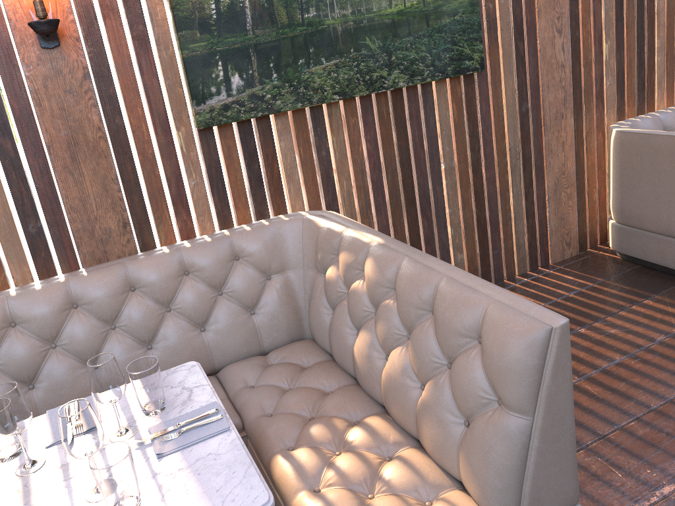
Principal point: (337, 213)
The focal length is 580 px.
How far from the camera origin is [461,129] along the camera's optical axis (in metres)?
3.38

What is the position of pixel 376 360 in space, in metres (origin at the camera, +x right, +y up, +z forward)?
(0.15, -0.56, 2.21)

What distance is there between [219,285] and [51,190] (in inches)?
32.7

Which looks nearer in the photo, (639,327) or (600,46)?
(639,327)

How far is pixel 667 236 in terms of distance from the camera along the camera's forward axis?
344cm

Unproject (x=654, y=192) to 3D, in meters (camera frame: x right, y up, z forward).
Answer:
(1.86, 0.12, 3.42)

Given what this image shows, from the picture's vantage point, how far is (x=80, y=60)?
2472 millimetres

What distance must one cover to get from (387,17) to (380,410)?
75.0 inches

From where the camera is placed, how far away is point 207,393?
1.79 metres

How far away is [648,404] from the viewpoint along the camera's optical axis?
2.43m

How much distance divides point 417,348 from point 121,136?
5.29 feet

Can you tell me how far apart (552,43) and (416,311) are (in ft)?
7.61

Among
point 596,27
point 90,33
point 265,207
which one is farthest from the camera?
point 596,27

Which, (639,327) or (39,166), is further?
(639,327)

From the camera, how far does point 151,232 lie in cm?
275

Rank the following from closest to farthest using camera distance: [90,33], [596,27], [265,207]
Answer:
[90,33] → [265,207] → [596,27]

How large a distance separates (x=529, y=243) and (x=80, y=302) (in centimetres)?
268

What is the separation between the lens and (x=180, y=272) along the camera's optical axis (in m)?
2.62

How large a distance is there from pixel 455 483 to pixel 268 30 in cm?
204

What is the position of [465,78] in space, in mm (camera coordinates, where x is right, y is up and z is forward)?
(726, 769, 3322)

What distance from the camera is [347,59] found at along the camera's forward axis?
292 cm

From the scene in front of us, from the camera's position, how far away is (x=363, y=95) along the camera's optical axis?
9.84 feet
